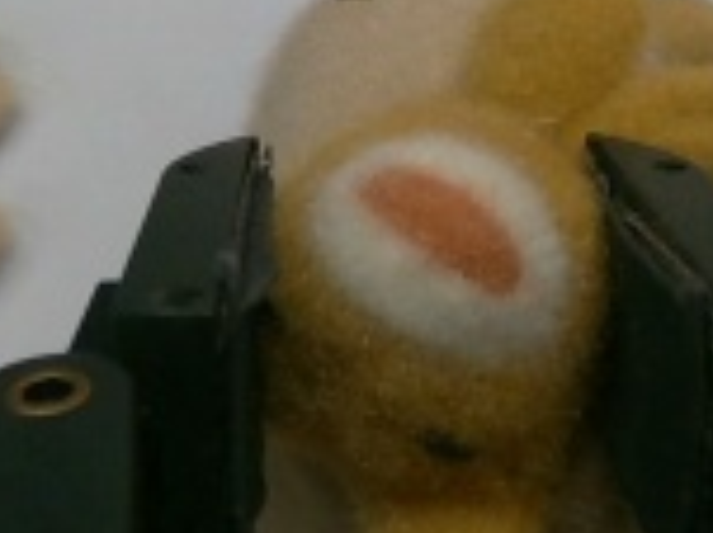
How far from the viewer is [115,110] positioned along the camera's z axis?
0.271m

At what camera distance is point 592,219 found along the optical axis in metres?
0.092

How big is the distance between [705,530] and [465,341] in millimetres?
22

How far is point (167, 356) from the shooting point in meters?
0.074

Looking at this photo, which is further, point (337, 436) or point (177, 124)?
point (177, 124)

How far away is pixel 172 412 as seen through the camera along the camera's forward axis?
2.95 inches

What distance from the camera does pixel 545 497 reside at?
92 millimetres

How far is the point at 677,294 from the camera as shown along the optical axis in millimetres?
79

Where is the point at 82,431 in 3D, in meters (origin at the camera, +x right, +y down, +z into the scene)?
(-0.018, 0.010, 0.067)

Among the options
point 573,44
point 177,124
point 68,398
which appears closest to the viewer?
point 68,398

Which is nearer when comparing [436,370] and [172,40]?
[436,370]

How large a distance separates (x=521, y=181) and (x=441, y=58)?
0.027 m

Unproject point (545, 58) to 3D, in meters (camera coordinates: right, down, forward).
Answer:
(0.020, -0.022, 0.108)

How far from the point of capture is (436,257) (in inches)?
3.35

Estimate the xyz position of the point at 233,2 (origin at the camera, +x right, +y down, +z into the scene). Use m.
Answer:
(-0.035, -0.076, 0.289)

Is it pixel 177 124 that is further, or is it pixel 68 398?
pixel 177 124

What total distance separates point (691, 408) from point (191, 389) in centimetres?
3.7

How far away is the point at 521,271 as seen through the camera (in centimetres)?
8.6

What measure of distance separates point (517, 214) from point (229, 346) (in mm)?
28

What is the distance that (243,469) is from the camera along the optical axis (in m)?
0.077

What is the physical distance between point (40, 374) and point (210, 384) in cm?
1.2

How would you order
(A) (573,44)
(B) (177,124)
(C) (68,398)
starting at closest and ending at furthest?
(C) (68,398) < (A) (573,44) < (B) (177,124)
